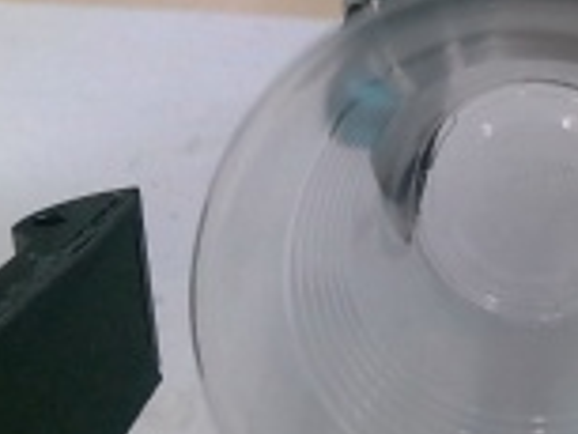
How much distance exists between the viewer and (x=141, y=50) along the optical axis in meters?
0.523

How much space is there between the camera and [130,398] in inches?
3.82

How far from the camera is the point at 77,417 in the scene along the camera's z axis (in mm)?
86

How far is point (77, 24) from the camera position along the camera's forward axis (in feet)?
1.832

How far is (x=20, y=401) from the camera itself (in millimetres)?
76

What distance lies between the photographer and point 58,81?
493 millimetres

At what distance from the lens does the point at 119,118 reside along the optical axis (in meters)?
0.454

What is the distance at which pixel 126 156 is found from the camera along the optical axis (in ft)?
1.386

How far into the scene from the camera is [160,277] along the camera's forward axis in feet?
1.134
